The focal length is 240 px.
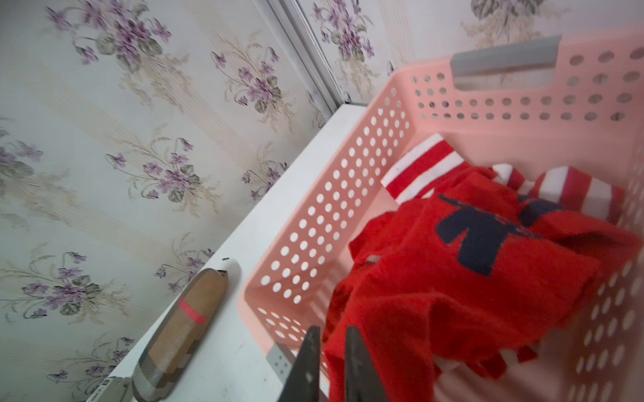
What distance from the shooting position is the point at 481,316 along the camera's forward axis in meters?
0.107

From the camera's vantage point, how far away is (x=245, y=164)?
0.481 meters

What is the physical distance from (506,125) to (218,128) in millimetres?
425

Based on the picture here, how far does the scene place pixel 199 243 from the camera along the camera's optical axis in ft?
1.574

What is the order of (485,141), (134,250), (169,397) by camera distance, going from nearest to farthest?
1. (485,141)
2. (169,397)
3. (134,250)

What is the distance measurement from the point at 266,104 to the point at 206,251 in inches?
11.83

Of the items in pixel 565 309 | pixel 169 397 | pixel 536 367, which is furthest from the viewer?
pixel 169 397

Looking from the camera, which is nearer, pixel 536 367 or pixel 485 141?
pixel 536 367

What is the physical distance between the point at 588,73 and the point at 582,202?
98 mm

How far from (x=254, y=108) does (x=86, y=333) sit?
18.63 inches

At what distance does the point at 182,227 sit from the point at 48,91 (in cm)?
24.2

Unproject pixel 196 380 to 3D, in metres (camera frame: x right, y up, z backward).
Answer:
(-0.153, -0.204, -0.292)

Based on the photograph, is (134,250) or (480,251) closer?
(480,251)

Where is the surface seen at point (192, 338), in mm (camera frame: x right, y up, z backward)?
(-167, -166, -311)

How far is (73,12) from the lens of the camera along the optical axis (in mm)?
306

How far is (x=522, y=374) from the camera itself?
0.483ft

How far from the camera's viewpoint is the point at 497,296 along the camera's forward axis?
114 millimetres

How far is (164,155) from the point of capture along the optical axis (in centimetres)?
40.4

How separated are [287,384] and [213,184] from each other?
1.468 ft

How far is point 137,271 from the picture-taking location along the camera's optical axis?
0.436 m

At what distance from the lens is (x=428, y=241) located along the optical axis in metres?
0.144

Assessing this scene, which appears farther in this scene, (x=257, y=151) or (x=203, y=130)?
(x=257, y=151)

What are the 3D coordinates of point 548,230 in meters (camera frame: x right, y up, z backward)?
(0.126, -0.015, -0.130)
